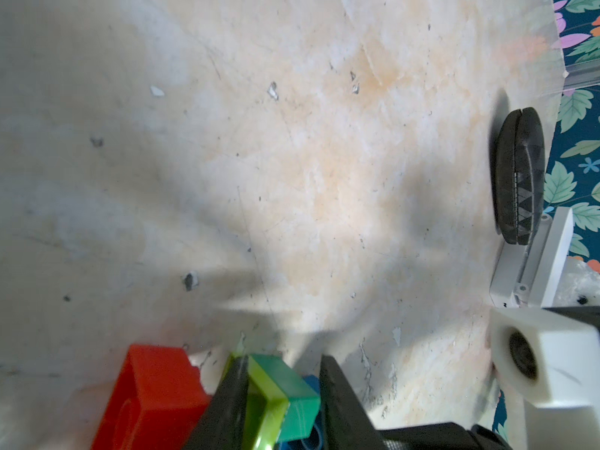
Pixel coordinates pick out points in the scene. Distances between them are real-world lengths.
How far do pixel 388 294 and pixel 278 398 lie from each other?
0.419 ft

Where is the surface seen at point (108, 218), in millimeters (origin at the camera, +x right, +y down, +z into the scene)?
(-60, -2, 75)

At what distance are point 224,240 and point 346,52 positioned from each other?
10.9 cm

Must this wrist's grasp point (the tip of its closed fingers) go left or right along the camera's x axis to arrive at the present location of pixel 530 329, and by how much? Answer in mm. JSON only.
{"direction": "right", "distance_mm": 85}

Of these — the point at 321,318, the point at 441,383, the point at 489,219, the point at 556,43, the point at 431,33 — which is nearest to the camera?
the point at 321,318

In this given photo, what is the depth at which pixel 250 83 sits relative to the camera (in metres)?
0.100

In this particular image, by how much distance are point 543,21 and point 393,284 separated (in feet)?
1.486

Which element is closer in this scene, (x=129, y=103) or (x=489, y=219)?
(x=129, y=103)

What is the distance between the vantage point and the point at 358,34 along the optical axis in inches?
5.33

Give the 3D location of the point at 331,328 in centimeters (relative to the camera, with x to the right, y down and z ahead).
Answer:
(1.8, 5.8, 15.0)

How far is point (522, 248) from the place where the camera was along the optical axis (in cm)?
36.1

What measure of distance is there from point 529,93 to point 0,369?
54.3cm

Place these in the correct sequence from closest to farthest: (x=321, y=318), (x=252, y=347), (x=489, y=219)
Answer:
(x=252, y=347)
(x=321, y=318)
(x=489, y=219)

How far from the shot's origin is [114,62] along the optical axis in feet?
0.237

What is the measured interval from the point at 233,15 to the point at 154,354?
11.6 centimetres

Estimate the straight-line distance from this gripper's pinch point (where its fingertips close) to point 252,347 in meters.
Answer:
0.028

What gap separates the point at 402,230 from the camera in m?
0.187

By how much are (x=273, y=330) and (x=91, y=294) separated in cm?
7.6

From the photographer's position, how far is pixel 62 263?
70mm

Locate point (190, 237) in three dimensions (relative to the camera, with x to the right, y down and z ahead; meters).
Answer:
(-0.041, 0.005, 0.092)

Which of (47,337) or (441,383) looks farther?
(441,383)

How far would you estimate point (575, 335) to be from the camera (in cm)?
8.2

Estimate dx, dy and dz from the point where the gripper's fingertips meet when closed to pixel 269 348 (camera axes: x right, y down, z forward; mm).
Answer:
(-11, 6, 28)

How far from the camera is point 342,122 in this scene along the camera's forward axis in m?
0.135

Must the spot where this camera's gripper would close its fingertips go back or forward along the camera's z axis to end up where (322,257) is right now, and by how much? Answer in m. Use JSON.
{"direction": "forward", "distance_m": 0.042}

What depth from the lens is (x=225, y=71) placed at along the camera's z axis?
0.093 meters
